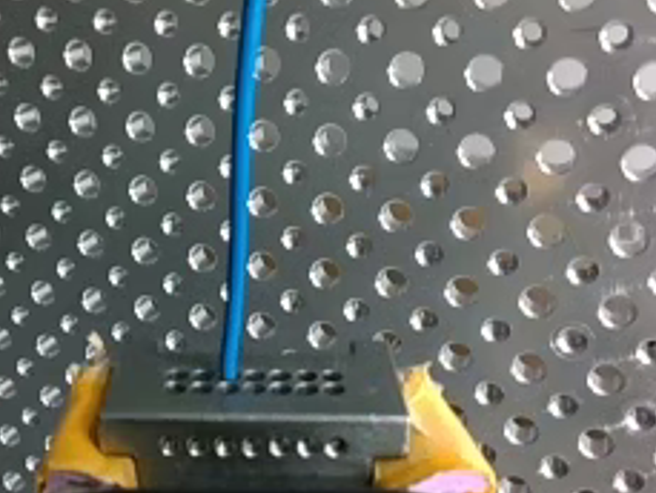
how far away is point (462,219) from the camera in this shot
No need to be exact.
245 millimetres.
Could you estimate how far point (179,47) is from the camera? No need to be exact.
250 millimetres.
Along the viewing direction, how far away is point (557,259)? No need to be exact.
240 millimetres.
Which is nearer to the camera, would you say: point (264,216) or point (299,391)?
Point (299,391).
need distance point (299,391) to point (557,259)
No need to be exact.
139 millimetres.
How far away does point (497,396) sit from the point where this was shot? No need to be exact.
259 millimetres.
